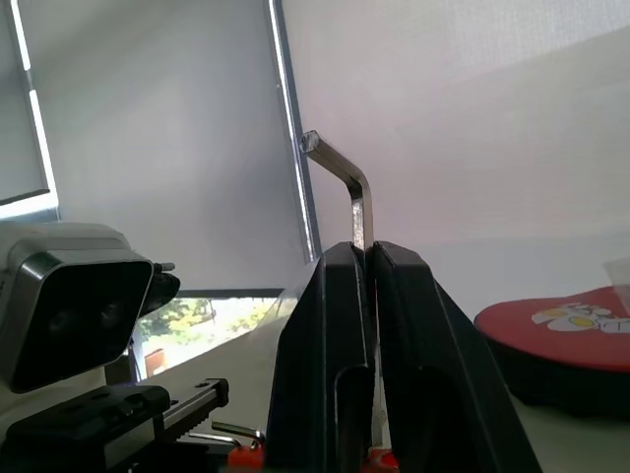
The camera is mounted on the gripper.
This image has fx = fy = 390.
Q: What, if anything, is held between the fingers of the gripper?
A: A bent metal hex key
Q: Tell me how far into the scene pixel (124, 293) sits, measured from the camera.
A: about 0.128m
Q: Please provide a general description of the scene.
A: Two black gripper fingers hold a bent metal rod upright in front of pale, blind-like panels. Part of a robotic device with a dark-faced camera-like unit is visible on the left, and a red-topped object with a dark side rests on the right. Greenery can be seen outside through a gap beneath the panels.
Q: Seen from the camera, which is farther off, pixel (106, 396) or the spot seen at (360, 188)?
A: pixel (106, 396)
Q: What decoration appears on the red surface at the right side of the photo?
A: A white and yellow flower design
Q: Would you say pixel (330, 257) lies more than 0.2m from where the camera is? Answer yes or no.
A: no
